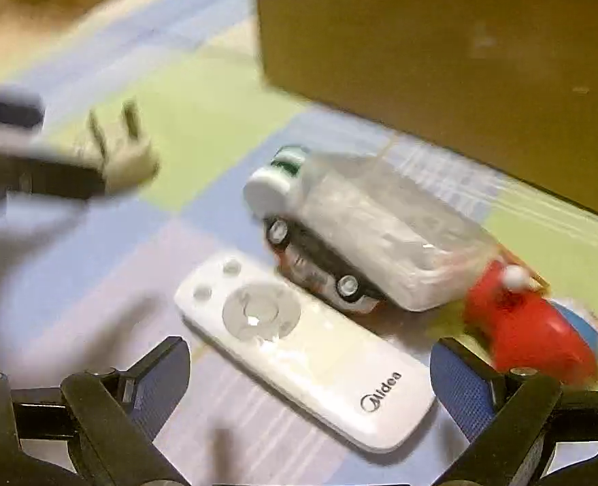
Prompt: Compare the depth of pixel (x=292, y=484) and pixel (x=589, y=35). Which is farther?
Response: pixel (x=589, y=35)

Prompt: What depth would a depth sensor at the camera report for pixel (x=29, y=377)?
Response: 20.0 cm

Prompt: Which is closest to the camera between pixel (x=499, y=33) and pixel (x=390, y=377)?
Response: pixel (x=390, y=377)

Prompt: what depth is pixel (x=592, y=361) at
Response: 15.2 cm

Prompt: I'd like to know the distance between pixel (x=126, y=235) and pixel (x=592, y=361).
Response: 22.7 cm

Prompt: Where along the depth axis is pixel (x=126, y=235), counting from the camera?
Response: 26.2 cm

